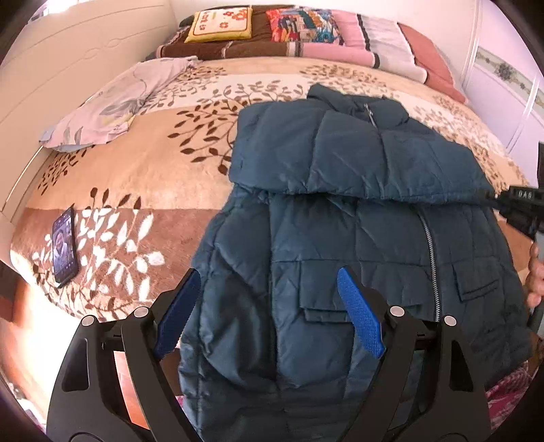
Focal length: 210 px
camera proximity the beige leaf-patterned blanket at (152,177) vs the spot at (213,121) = The beige leaf-patterned blanket at (152,177).
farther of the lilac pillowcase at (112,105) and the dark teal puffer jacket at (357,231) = The lilac pillowcase.
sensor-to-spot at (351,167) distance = 22.4 centimetres.
